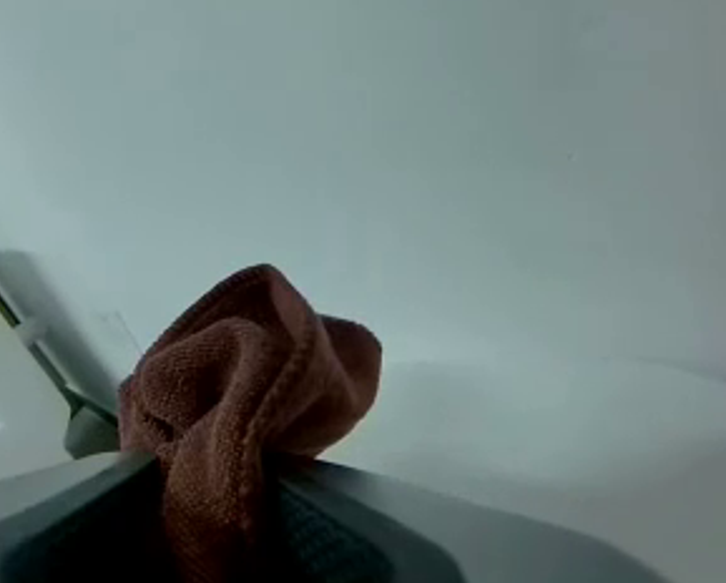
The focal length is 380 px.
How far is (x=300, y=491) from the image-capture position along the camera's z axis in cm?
8.3

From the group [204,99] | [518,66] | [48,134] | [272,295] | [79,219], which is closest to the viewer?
[272,295]

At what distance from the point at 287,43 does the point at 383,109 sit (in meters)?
0.057

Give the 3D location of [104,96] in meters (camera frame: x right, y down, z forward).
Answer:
(-0.177, -0.145, 0.207)

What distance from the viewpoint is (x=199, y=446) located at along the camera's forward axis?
0.088m

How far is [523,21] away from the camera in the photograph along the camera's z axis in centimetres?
13.6

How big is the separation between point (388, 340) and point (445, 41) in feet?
0.595

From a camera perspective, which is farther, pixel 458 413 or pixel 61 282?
pixel 61 282

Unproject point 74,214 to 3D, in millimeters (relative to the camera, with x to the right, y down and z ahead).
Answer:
(-296, -80, 310)

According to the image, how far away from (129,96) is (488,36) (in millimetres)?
220

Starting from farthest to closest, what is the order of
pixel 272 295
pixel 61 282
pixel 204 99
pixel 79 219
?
1. pixel 61 282
2. pixel 79 219
3. pixel 204 99
4. pixel 272 295

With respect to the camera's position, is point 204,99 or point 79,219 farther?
point 79,219

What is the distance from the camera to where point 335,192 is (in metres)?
0.210

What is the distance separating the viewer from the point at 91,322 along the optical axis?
0.451 metres

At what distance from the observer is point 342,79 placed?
0.170 meters

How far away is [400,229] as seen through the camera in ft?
0.701

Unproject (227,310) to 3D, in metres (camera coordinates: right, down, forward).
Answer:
(-0.041, 0.006, 0.112)

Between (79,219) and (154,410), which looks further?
(79,219)

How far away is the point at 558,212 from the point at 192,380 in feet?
0.566

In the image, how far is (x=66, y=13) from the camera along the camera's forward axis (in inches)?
6.52

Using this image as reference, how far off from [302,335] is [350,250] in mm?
131

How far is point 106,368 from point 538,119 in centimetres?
66.6

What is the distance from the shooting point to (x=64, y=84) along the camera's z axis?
0.206m
